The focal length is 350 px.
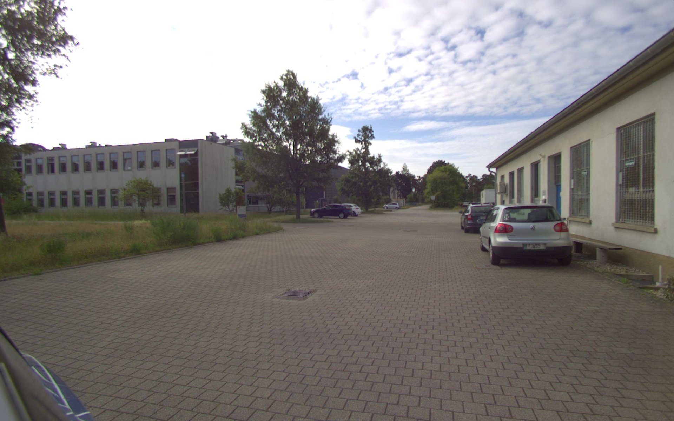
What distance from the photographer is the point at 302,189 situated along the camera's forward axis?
96.7ft

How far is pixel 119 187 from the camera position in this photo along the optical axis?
39.0 m

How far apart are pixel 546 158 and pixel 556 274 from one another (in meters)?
8.58

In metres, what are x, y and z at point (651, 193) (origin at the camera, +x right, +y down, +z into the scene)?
(6.63, -0.31, 7.28)

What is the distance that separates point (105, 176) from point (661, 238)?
45.9m

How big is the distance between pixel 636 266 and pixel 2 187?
2214 cm

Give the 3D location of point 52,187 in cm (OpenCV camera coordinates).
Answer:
(-3336, -251, 4190)

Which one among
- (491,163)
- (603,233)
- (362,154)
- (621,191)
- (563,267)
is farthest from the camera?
(362,154)

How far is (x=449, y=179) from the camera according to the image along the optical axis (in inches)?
3146

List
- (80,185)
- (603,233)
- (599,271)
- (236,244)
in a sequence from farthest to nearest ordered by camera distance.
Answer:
(80,185) > (236,244) > (603,233) > (599,271)

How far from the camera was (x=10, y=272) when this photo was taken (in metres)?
7.29

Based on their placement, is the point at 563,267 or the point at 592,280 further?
the point at 563,267

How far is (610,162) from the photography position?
876 cm

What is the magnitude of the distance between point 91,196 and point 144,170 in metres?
8.11

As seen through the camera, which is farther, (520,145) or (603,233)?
(520,145)

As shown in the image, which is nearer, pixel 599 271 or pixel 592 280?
pixel 592 280

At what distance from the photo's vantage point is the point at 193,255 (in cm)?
1037

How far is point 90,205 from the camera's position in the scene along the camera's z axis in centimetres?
3797

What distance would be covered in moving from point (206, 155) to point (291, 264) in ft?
100

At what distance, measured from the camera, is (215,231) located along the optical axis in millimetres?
14028

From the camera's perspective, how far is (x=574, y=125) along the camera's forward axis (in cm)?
1119

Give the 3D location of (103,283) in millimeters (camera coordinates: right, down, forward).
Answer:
(-4388, 1379, 6724)

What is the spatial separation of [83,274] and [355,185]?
46.7 m
